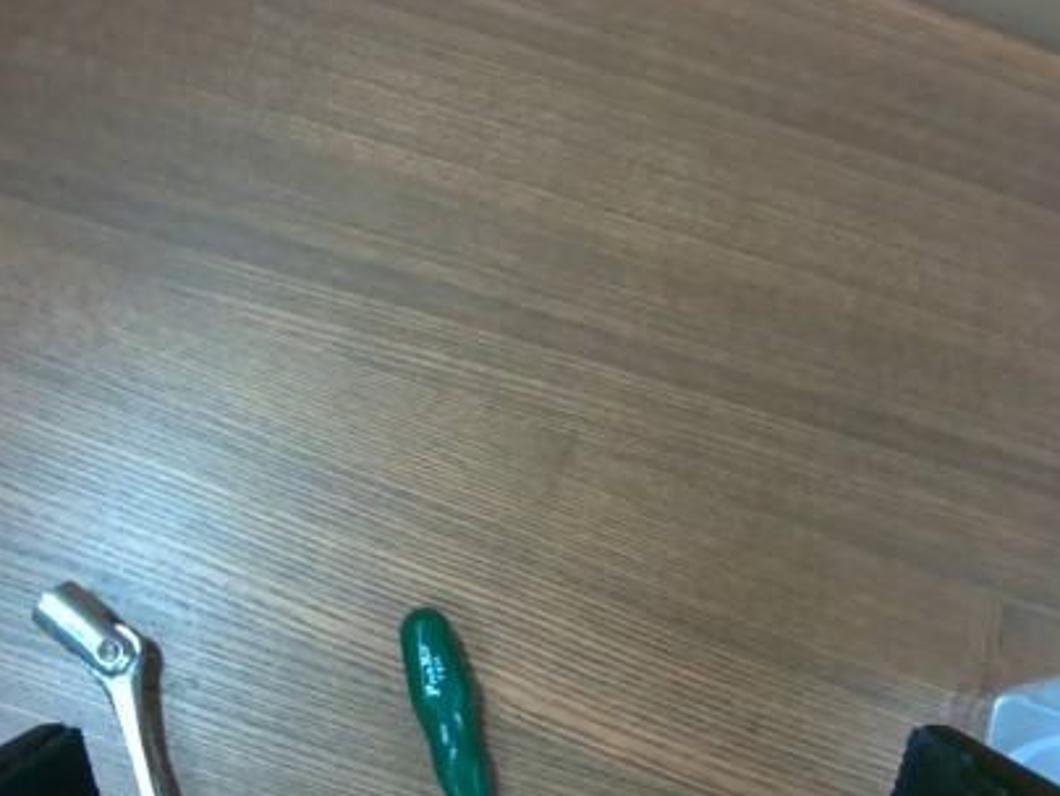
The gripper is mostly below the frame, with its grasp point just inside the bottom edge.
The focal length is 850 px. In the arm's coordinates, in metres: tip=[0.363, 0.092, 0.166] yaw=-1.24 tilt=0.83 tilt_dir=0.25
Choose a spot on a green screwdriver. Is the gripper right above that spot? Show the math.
Green screwdriver: at (438, 676)
Where the gripper would land: (443, 784)
Error right in the picture ~ -0.003 m
Error up in the picture ~ 0.031 m
Picture right, in the arm's axes = (cos(yaw), sin(yaw)) = (cos(-1.24), sin(-1.24)) = (0.325, -0.946)
Picture up, in the arm's axes = (-sin(yaw), cos(yaw)) = (0.946, 0.325)
Move = error right * picture right + error up * picture up = -0.003 * (0.325, -0.946) + 0.031 * (0.946, 0.325) = (0.028, 0.013) m
Goal = tip + move = (0.363, 0.092) + (0.028, 0.013) = (0.391, 0.105) m
Length of the move = sqrt(0.028**2 + 0.013**2) = 0.031 m
Lined up (within 0.02 m)? 0.031 >= 0.02, so no
